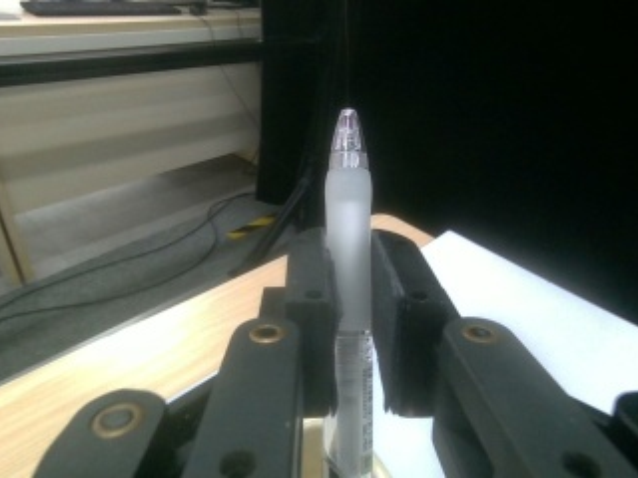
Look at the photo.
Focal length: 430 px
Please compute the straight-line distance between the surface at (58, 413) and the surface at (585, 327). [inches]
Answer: 18.0 in
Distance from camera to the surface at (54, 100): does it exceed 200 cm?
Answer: no
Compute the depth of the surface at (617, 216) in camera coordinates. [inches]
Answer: 29.2 in
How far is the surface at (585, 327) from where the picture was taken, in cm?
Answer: 41.5 cm
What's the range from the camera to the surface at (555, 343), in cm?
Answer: 39.4 cm
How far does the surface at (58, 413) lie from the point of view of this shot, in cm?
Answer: 30.6 cm
